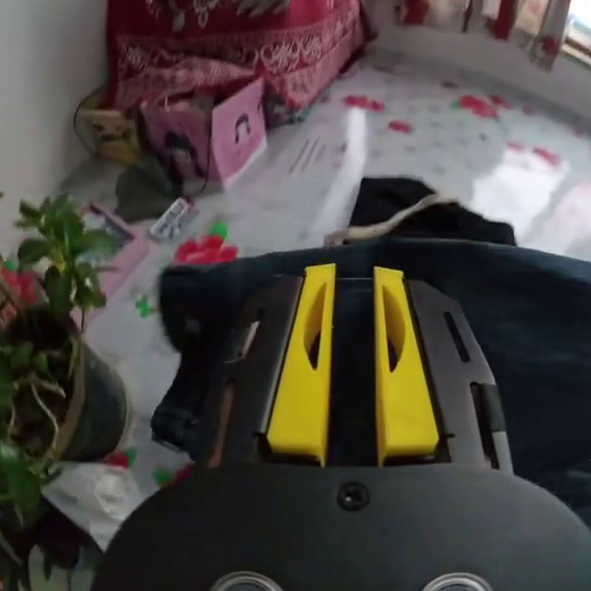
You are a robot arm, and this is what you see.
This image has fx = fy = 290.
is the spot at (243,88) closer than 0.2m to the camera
No
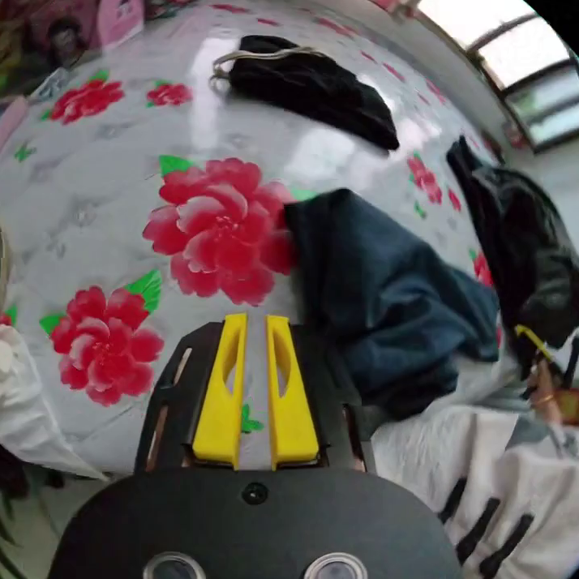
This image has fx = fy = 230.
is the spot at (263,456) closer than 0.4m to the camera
Yes
